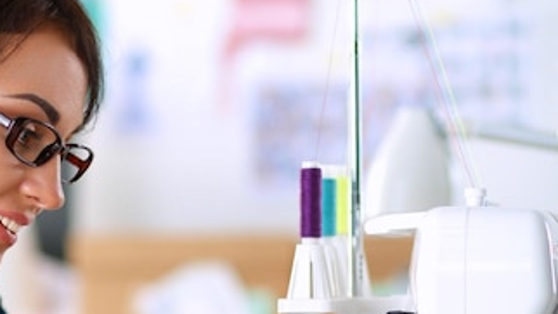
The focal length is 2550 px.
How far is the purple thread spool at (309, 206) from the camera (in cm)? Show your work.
Endpoints: (310, 164), (310, 238)
Actual size ≈ 5.9 cm
Apparent size = 238 - 164 = 74 px
Distance from the camera = focal length × actual size / apparent size = 2550 × 5.9 / 74 = 203.3 cm
